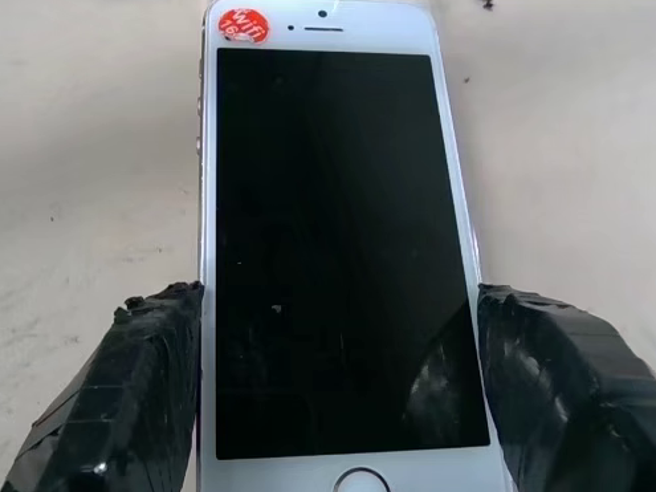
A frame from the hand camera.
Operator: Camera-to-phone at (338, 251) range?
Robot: Approximately 4.1 inches
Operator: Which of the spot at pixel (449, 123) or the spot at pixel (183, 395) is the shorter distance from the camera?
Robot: The spot at pixel (183, 395)
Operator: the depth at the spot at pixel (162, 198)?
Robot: Approximately 4.5 inches
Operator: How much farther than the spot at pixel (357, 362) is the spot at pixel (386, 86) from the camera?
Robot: Approximately 1.0 inches
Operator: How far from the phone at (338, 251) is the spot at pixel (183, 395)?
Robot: Approximately 1.6 inches
